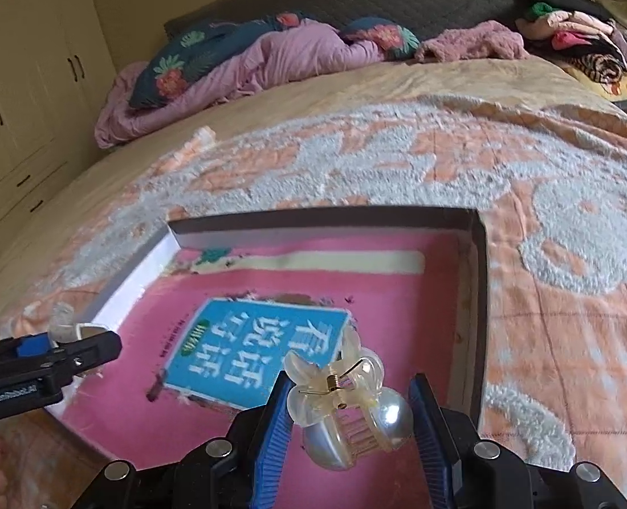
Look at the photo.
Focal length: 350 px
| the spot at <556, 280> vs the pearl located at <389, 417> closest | pearl located at <389, 417> |
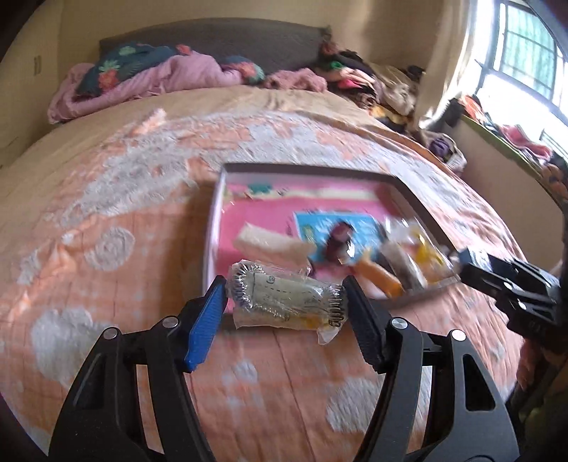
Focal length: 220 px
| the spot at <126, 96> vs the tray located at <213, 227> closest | tray located at <213, 227> |
